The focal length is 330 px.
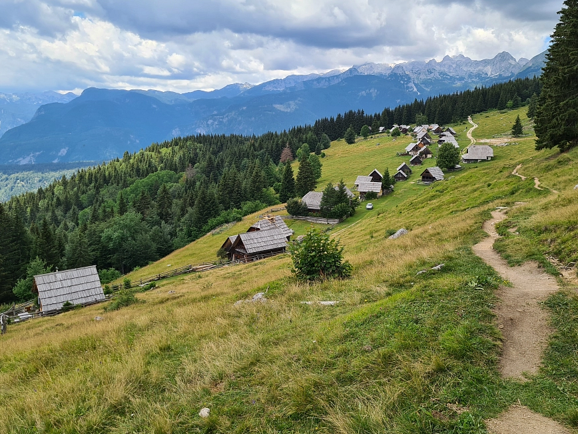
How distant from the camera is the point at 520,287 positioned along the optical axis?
10257 mm

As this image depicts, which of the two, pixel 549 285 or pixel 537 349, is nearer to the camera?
pixel 537 349

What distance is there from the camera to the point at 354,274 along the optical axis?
1586 centimetres

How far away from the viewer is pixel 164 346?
10.2m

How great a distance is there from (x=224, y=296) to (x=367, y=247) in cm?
1301

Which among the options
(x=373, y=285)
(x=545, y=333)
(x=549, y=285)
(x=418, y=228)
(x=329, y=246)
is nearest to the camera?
(x=545, y=333)

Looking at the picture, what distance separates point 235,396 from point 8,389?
6.86 metres

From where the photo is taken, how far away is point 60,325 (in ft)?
77.4

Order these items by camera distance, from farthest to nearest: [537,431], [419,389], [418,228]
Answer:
1. [418,228]
2. [419,389]
3. [537,431]

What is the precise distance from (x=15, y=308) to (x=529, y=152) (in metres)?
83.6

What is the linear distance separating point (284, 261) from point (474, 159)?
205 feet

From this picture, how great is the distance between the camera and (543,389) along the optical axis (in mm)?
5821

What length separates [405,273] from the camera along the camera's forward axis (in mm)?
13438

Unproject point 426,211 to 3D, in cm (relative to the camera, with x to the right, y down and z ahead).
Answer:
(1525, -69, 3633)

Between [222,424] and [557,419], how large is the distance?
213 inches

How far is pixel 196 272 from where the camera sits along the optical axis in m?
50.4

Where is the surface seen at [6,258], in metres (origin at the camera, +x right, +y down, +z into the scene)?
(-48.74, 7.08, 57.93)

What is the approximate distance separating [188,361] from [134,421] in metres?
2.30

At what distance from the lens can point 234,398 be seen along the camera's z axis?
269 inches

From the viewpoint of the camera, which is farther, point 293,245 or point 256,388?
point 293,245

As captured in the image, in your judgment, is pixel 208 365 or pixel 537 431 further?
pixel 208 365

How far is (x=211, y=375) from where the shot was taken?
7782 millimetres

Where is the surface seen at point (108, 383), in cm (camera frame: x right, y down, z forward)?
(-428, 393, 803)
